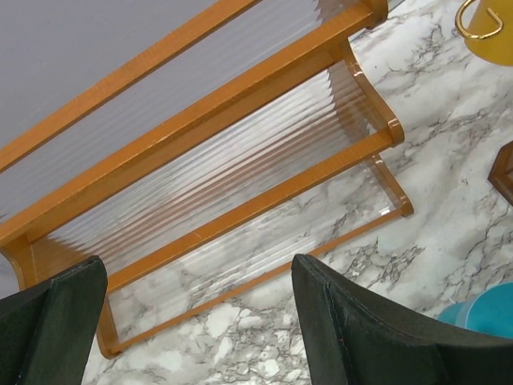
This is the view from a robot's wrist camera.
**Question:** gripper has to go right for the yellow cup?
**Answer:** yep

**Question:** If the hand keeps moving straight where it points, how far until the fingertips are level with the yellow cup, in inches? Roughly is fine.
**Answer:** 8in

